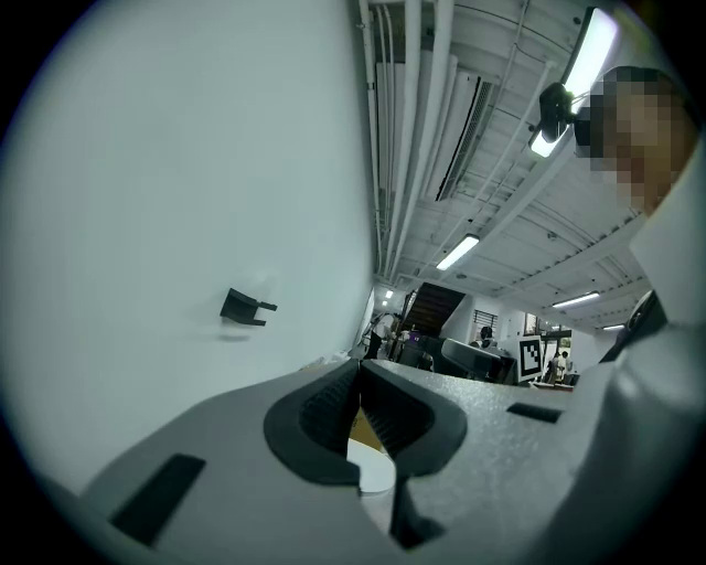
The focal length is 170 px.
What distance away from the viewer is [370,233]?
7.973ft

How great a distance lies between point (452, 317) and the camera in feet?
14.976

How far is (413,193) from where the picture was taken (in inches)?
61.73

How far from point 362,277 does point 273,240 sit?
7.548 ft

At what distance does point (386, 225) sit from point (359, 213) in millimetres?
893

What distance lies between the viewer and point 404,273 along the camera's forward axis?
417.0 cm

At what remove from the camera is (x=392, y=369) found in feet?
0.301

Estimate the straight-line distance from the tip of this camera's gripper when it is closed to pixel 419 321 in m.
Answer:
5.474

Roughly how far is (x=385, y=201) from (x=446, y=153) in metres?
0.888

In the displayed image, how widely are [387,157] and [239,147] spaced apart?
1432mm

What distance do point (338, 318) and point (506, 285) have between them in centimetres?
365.7

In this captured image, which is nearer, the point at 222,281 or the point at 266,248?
the point at 222,281

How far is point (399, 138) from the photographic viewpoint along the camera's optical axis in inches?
44.75

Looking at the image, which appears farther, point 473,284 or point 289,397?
point 473,284

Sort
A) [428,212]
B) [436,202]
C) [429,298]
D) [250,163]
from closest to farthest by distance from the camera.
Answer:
[250,163] → [436,202] → [428,212] → [429,298]

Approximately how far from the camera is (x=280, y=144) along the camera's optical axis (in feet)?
1.516

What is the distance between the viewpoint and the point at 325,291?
4.517 feet

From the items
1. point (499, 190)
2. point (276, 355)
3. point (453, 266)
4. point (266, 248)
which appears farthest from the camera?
point (453, 266)

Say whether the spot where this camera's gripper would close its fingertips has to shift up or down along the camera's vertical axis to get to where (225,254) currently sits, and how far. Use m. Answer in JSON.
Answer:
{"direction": "up", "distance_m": 0.134}

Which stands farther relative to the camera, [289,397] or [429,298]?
[429,298]

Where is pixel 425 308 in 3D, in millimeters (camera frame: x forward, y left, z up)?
(4666, -2086, -809)

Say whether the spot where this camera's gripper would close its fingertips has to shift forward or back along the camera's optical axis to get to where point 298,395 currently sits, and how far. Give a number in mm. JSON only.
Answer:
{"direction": "back", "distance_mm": 48}

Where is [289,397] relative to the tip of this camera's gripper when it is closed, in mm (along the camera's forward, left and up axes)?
(-50, 36, 3)

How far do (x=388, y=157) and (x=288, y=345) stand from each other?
1779 mm

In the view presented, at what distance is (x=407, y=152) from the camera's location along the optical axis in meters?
1.144

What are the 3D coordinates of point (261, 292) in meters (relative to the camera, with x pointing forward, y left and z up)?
(0.631, 0.380, -0.049)

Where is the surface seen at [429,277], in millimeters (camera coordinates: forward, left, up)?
(4046, -1920, 92)
